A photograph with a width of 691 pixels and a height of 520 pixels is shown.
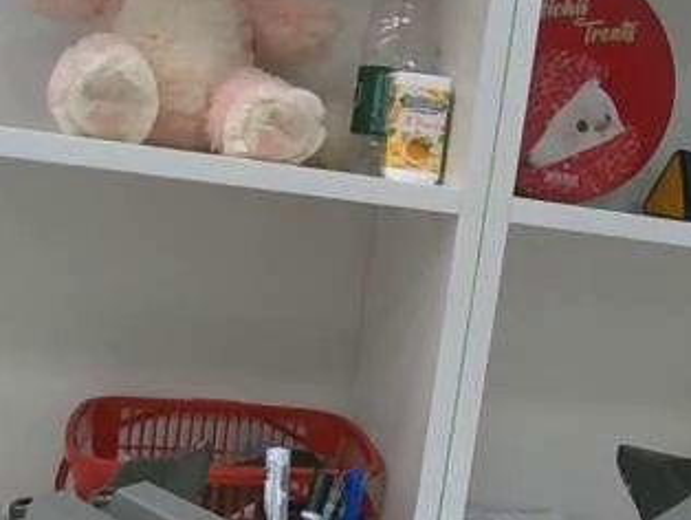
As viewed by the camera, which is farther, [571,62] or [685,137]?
[685,137]

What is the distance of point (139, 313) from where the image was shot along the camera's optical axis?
807mm

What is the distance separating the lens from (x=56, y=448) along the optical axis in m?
0.807

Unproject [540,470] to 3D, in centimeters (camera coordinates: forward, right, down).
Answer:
(91.6, 20.9, 22.6)

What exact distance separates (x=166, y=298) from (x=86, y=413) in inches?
4.93

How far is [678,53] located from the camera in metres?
0.882

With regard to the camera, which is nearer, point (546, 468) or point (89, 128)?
point (89, 128)

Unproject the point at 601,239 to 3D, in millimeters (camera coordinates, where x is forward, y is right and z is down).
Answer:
(894, 269, -22)

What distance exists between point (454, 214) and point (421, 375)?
0.127 m

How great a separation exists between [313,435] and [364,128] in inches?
12.44

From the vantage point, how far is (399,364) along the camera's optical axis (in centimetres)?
70.8

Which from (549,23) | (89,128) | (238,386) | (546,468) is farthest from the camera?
(546,468)

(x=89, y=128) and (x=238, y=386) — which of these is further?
(x=238, y=386)

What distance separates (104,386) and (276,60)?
342 millimetres

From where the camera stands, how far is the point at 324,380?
85.3 cm

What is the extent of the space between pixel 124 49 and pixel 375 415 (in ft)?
1.234

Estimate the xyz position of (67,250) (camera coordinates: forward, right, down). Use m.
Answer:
(0.786, -0.251, -0.009)

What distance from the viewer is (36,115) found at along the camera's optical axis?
76.6cm

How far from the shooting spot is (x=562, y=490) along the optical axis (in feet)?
3.034

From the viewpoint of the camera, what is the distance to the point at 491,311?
0.620 meters

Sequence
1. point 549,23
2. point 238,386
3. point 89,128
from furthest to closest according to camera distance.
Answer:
point 238,386 > point 549,23 > point 89,128

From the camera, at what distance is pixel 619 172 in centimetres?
80.4

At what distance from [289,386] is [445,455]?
25.4 centimetres
